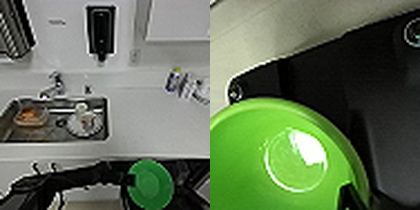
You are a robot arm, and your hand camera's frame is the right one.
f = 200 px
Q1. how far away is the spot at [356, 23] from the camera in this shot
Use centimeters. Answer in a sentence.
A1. Looking through the camera, the spot at [356, 23] is about 72.1cm away.

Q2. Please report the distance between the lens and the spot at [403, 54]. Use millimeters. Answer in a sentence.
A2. The spot at [403, 54] has a depth from the camera of 390mm.

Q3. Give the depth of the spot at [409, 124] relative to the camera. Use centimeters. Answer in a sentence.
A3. The spot at [409, 124] has a depth from the camera of 38.7cm.

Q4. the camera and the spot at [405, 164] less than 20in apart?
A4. Yes.

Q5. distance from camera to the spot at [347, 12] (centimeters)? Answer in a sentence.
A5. From the viewpoint of this photo, the spot at [347, 12] is 73.4cm away.

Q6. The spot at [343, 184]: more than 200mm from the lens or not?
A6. No.

